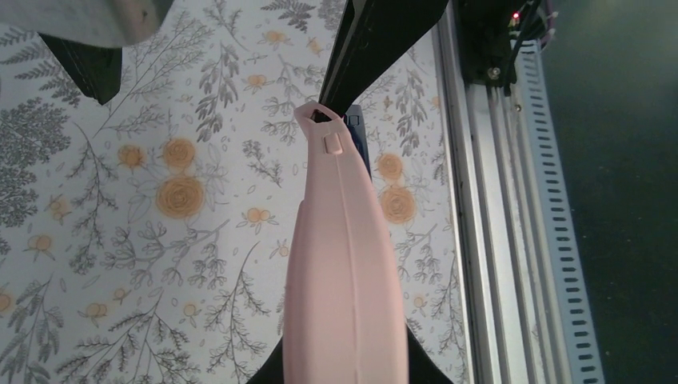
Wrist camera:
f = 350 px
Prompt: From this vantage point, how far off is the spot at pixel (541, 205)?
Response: 38.9 centimetres

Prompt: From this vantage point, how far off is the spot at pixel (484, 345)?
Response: 33.3 centimetres

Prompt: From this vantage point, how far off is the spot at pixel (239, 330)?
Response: 28.6 centimetres

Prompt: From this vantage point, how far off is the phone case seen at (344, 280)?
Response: 6.4 centimetres

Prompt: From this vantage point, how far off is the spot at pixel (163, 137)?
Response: 31.2 centimetres

